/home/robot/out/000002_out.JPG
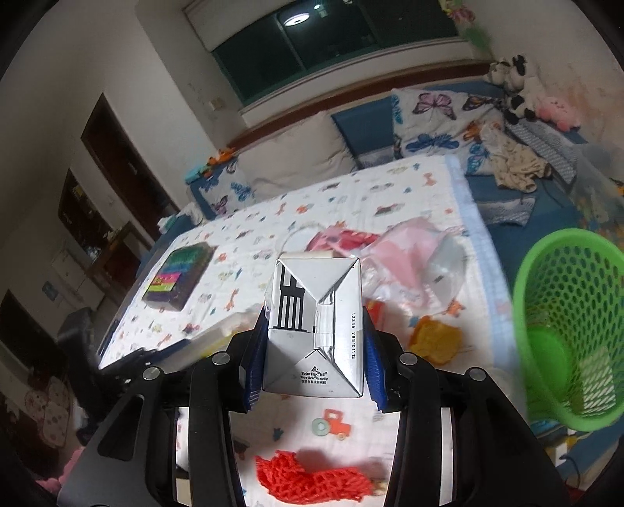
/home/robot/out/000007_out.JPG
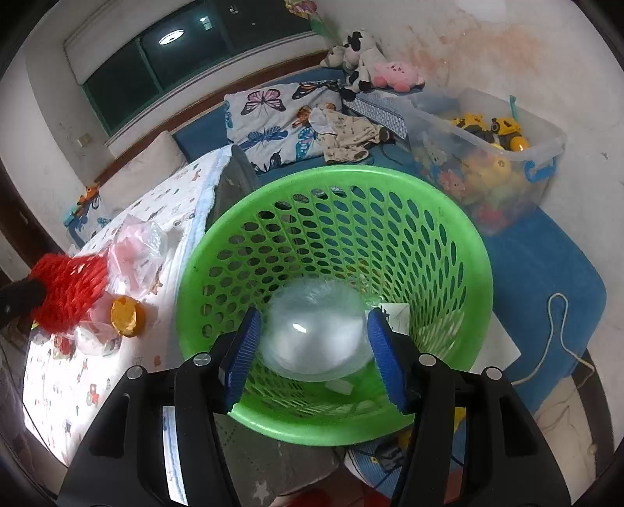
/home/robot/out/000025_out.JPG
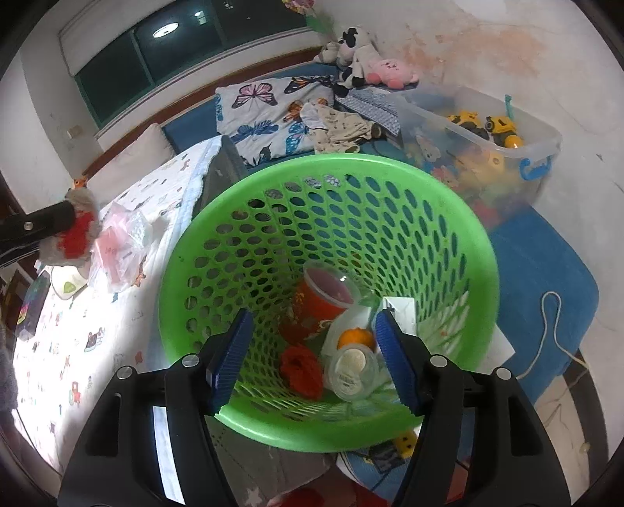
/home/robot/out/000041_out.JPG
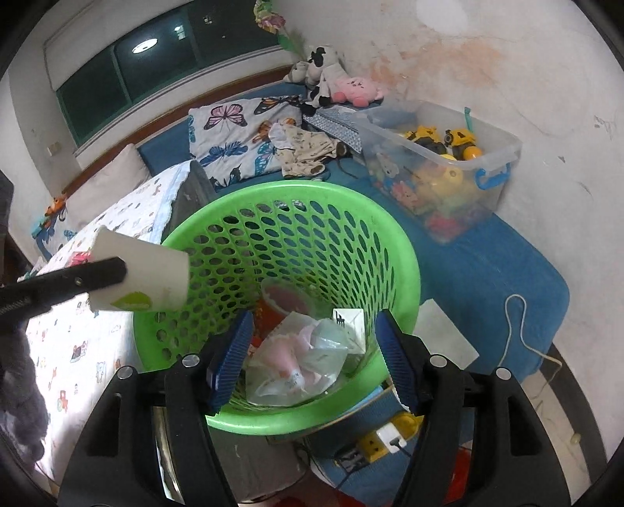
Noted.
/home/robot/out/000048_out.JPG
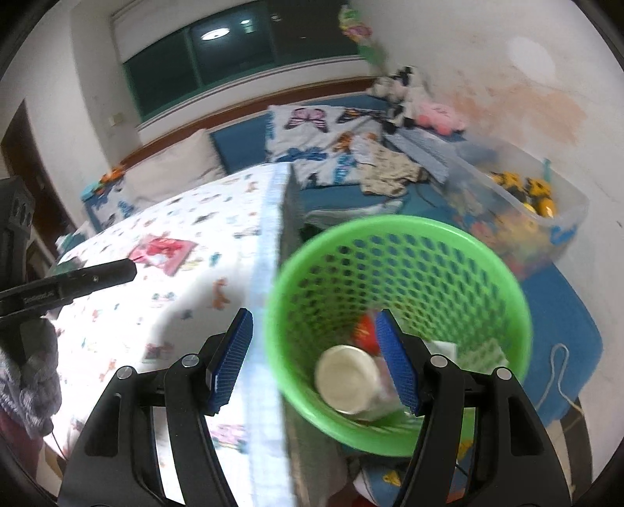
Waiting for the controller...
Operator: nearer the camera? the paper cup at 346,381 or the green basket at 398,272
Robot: paper cup
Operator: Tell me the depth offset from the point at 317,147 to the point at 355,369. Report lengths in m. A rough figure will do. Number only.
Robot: -0.8
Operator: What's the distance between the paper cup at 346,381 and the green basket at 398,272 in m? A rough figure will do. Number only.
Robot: 0.2
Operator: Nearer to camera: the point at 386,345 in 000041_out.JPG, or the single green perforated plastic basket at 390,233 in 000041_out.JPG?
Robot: point at 386,345 in 000041_out.JPG
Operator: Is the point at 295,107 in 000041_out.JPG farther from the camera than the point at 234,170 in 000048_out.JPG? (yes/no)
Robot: no
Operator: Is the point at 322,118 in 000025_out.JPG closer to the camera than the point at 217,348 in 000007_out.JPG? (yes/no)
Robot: no
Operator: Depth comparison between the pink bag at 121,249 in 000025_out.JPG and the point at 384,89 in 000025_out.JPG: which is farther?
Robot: point at 384,89 in 000025_out.JPG
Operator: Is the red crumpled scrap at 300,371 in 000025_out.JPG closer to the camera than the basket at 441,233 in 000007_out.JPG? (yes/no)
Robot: no
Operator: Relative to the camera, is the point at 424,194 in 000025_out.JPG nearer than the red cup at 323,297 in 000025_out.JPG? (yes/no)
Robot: yes
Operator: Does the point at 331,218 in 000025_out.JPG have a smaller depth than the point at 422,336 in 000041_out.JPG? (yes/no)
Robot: yes
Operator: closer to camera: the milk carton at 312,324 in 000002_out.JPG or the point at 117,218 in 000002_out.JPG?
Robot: milk carton at 312,324 in 000002_out.JPG
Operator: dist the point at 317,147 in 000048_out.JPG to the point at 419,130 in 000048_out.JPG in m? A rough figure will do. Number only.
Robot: 0.5
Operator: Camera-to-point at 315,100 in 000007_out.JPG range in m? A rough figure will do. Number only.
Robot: 1.0
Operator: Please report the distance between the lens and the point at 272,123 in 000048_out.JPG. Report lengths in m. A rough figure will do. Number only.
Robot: 1.1
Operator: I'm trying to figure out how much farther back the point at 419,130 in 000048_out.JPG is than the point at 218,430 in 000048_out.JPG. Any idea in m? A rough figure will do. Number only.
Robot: 0.8
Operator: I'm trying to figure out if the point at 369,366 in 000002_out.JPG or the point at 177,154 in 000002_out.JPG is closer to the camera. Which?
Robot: point at 369,366 in 000002_out.JPG
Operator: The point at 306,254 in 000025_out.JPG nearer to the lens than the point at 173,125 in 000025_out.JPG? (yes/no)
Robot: yes
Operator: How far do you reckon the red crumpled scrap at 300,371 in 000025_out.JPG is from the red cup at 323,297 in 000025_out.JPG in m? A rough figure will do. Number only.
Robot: 0.1
